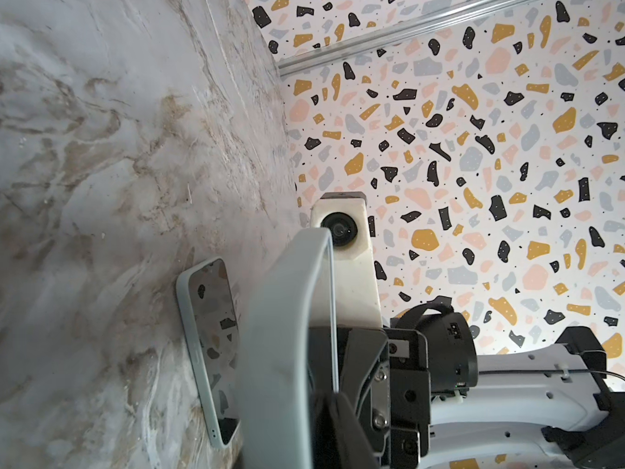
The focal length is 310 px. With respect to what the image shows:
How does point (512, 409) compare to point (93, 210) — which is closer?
point (93, 210)

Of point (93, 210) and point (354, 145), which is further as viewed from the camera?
point (354, 145)

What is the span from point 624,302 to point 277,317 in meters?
1.010

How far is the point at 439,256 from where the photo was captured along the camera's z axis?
0.804 m

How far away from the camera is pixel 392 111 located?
2.708 ft

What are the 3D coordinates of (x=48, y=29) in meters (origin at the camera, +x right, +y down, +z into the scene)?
(-0.149, -0.108, 0.171)

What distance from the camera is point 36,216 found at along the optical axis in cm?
14.9

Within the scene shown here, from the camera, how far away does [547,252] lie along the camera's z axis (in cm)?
77.3

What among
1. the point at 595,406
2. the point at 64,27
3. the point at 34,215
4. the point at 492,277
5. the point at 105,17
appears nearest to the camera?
the point at 34,215

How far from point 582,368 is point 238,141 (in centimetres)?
44.4

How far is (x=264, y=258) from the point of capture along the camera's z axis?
45.9 cm

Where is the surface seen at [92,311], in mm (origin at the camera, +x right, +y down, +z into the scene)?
(-123, 40, 171)

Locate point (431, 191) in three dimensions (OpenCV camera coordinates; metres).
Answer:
(0.303, -0.103, 0.811)

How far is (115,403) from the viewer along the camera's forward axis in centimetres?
17.6

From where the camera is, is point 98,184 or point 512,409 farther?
point 512,409

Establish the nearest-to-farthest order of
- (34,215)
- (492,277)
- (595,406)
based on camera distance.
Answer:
(34,215) < (595,406) < (492,277)

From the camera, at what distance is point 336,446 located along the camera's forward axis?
7.2 cm

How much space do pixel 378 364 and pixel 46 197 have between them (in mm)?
188

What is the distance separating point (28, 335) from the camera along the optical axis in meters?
0.137

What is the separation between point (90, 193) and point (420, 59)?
2.788 feet

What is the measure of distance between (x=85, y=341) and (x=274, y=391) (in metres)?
0.162

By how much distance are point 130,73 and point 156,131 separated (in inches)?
1.64

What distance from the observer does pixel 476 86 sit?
0.792 metres
